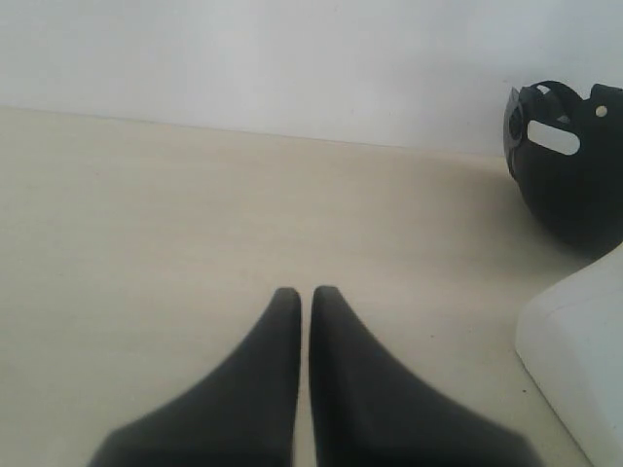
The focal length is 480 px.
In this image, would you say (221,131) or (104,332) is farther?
(221,131)

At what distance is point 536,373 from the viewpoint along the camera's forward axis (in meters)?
0.307

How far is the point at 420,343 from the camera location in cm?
33.4

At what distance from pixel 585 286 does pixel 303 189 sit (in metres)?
0.298

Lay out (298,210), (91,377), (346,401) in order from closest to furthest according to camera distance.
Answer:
(346,401) → (91,377) → (298,210)

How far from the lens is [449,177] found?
1.896ft

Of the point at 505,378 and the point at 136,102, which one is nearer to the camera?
the point at 505,378

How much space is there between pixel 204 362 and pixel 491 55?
1.636 feet

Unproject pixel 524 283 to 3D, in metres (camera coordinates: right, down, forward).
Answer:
(0.180, 0.060, 0.405)

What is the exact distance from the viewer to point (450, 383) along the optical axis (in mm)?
307

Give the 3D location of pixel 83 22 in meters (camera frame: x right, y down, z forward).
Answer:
(-0.283, -0.237, 0.606)

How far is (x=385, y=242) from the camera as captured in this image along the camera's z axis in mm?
443

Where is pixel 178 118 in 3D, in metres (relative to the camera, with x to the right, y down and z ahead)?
(-0.181, -0.130, 0.667)

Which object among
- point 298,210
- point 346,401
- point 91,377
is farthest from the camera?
point 298,210

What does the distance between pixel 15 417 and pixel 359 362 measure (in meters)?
0.265

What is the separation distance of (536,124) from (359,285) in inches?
8.76

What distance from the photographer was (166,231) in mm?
429

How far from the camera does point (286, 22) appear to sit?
59.1 centimetres

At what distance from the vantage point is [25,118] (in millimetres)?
627

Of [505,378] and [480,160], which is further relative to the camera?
[480,160]

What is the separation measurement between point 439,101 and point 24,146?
0.505 metres

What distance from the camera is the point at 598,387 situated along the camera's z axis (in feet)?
0.838

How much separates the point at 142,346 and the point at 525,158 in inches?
14.51
